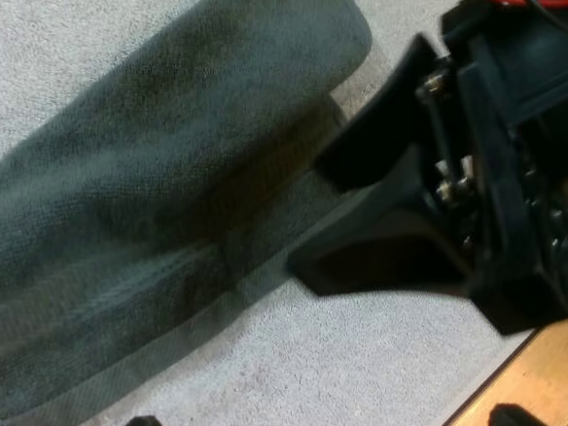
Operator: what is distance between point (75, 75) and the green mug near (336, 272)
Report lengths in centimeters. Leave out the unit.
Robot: Not in frame.
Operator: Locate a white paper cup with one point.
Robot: White paper cup not visible.
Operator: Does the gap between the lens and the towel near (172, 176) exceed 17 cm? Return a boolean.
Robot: True
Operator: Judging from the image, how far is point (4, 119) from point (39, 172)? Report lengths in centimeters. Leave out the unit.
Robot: 4
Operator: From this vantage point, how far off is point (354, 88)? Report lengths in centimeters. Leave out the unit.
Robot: 41
